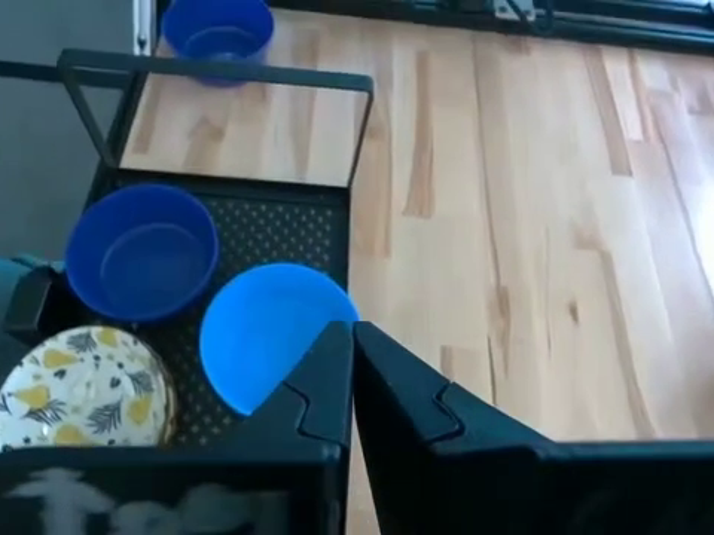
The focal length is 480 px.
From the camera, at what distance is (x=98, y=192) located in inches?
17.58

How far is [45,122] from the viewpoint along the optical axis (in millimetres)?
1391

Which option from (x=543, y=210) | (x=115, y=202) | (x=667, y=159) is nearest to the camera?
(x=115, y=202)

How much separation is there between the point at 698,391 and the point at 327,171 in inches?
15.43

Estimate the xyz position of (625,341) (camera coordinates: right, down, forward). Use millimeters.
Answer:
(243, 67, 461)

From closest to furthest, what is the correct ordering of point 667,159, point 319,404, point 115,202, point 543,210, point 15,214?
1. point 319,404
2. point 115,202
3. point 543,210
4. point 667,159
5. point 15,214

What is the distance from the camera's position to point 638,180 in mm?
547

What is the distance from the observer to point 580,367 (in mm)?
443

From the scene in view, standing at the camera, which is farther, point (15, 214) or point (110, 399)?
point (15, 214)

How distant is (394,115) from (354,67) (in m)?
0.082

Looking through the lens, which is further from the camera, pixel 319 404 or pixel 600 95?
pixel 600 95

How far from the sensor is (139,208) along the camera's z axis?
40.9 cm

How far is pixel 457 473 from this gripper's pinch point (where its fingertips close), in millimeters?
56

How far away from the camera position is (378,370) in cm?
8.2

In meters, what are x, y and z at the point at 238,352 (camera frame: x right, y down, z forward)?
(-0.096, 0.069, 0.386)

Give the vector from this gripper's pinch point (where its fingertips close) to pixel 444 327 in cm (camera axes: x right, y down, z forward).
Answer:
(7.5, 3.5, 33.0)

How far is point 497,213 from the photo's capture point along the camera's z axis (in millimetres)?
502

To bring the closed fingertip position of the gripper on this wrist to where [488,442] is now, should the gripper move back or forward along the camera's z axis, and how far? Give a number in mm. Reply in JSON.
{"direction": "back", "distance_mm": 49}

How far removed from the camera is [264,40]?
0.527m

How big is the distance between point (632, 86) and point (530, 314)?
349mm

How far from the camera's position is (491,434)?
6.2 centimetres

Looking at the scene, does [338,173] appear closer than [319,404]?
No

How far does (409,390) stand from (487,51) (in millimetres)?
621

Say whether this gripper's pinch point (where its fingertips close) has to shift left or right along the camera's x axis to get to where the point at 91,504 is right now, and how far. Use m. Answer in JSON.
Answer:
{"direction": "left", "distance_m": 0.020}

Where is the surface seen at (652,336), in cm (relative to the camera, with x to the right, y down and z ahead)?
(27.0, 6.4, 46.7)

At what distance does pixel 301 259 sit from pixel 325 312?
2.98 inches

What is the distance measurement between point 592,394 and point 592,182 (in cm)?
23.1
